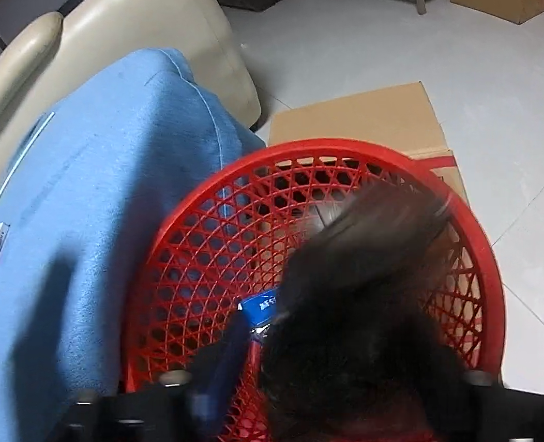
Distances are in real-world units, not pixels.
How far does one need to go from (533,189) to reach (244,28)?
2204 millimetres

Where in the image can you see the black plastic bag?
[358, 307]

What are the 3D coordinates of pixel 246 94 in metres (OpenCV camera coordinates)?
(-0.101, -0.443, 1.057)

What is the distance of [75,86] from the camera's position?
67.1 centimetres

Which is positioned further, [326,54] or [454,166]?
[326,54]

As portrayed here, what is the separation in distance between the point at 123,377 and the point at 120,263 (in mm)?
78

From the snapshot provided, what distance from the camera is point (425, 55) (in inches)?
43.00

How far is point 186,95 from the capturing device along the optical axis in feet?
1.003

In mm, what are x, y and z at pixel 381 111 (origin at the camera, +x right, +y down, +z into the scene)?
(140, -146, 384)

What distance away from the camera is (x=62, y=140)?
0.408 m

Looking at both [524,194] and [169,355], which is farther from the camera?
[524,194]

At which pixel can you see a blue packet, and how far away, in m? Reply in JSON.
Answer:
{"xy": [260, 307], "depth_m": 0.287}

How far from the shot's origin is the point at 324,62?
1.342m

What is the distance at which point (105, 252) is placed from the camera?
0.630 feet

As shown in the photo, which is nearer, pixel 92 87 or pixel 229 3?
pixel 92 87

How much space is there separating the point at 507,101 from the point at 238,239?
1.064 meters

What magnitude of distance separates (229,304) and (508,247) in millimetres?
680

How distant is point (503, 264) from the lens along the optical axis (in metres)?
0.593

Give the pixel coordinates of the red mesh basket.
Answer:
(193,240)

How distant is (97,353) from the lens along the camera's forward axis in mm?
168
